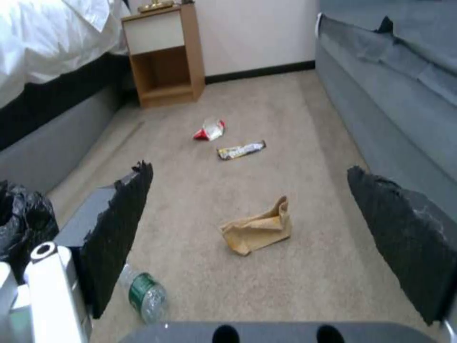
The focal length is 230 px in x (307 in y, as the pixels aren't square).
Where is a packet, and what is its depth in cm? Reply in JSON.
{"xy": [209, 129], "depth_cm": 110.8}
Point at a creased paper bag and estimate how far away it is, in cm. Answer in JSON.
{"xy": [258, 228], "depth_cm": 58.3}
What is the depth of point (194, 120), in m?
1.31
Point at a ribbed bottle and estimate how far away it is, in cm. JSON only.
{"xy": [144, 293], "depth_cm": 47.0}
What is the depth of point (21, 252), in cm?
30.4
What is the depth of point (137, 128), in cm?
135.0
